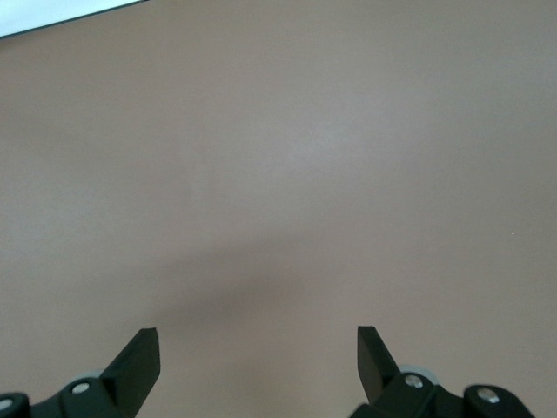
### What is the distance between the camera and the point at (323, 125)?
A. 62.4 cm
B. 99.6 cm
A. 62.4 cm

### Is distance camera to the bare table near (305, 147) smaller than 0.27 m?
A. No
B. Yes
A. No

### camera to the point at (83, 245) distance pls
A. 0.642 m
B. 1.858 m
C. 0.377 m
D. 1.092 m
A. 0.642 m

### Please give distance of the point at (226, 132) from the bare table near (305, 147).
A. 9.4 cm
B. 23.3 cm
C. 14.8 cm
C. 14.8 cm

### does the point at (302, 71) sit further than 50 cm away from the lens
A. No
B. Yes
B. Yes

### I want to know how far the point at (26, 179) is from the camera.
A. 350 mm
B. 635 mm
B. 635 mm

